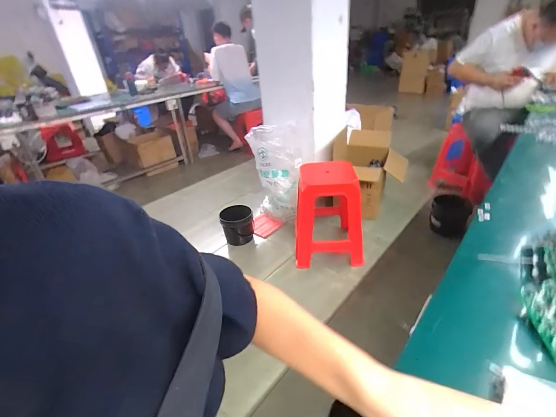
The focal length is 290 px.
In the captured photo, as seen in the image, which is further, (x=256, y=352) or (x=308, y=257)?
(x=308, y=257)

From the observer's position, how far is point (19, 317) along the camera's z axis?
13.9cm

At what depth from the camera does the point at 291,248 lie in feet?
5.179

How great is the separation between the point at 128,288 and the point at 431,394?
21.8cm

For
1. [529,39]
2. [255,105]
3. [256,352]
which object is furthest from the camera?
[255,105]

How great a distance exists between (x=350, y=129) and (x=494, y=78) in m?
0.900

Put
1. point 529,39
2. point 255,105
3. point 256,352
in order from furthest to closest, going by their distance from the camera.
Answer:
point 255,105
point 529,39
point 256,352

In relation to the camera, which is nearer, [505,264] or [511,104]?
[505,264]

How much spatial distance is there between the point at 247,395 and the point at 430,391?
0.928 meters

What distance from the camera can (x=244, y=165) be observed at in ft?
8.426

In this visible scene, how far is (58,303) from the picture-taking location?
0.504ft

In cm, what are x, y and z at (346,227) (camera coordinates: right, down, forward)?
(41.0, 11.7, 172.2)

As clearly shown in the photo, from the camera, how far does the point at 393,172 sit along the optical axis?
176.8cm

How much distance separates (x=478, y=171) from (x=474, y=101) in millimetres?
456

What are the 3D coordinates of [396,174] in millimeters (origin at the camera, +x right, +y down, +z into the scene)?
(710, -201, 1717)

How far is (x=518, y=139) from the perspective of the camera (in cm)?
98.0

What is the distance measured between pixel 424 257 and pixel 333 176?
627mm

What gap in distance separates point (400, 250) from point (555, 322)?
1.238m

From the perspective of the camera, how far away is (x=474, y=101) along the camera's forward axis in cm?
177.5

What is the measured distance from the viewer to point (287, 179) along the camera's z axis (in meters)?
1.689

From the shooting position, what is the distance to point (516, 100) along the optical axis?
168.0cm

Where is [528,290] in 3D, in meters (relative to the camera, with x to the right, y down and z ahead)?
(0.324, 0.106, 0.372)

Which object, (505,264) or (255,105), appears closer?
(505,264)
